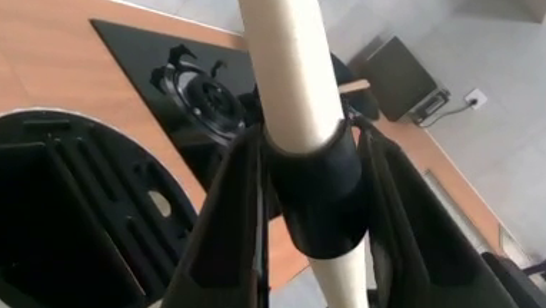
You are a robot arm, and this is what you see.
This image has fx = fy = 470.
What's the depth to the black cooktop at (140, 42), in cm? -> 82.5 cm
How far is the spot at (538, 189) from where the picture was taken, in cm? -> 193.6 cm
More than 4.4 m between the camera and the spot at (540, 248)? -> No
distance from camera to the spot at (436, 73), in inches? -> 81.7 in
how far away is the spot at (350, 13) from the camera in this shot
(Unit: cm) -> 147.6 cm
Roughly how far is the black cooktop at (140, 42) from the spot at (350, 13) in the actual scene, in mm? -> 845 mm
